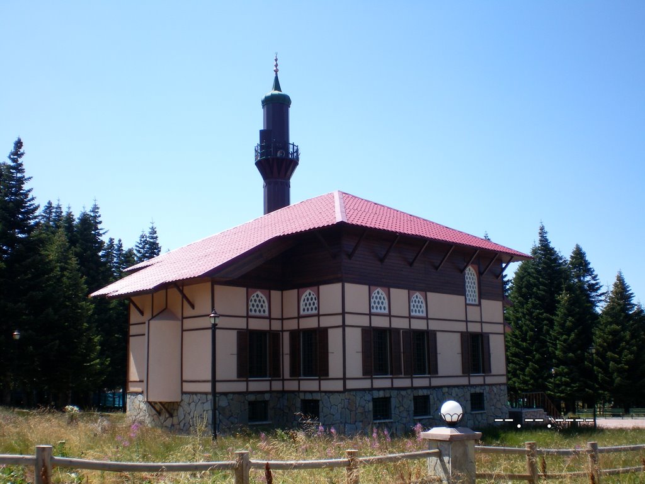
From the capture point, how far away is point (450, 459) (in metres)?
9.30

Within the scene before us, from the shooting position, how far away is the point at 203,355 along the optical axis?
21578mm

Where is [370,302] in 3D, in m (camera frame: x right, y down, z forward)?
(1.59, 2.03, 22.22)

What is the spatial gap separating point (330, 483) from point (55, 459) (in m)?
3.73

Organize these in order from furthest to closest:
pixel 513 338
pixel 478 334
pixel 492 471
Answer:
1. pixel 513 338
2. pixel 478 334
3. pixel 492 471

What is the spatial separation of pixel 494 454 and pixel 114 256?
4467 centimetres

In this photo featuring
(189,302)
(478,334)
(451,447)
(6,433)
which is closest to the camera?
(451,447)

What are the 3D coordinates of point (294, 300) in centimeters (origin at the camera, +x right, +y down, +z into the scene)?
(-97, 203, 2297)

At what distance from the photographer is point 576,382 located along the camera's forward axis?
41438mm

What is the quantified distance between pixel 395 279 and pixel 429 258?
7.58 feet

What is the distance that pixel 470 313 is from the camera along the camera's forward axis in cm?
2645

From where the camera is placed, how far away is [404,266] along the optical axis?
23.8m

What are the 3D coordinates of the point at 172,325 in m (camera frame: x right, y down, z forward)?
(-5.11, 2.85, 22.73)

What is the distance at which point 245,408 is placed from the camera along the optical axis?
2162cm

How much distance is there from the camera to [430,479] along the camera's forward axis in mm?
9414

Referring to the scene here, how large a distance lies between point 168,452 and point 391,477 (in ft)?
19.1

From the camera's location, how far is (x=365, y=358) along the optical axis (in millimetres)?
21672

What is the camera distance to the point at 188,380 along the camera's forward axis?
22016 millimetres

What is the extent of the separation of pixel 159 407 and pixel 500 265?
1508cm

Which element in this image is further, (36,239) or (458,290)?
(36,239)

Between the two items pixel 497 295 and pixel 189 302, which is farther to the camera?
pixel 497 295

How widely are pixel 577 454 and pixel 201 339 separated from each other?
44.2ft

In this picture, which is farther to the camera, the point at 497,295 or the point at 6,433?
the point at 497,295
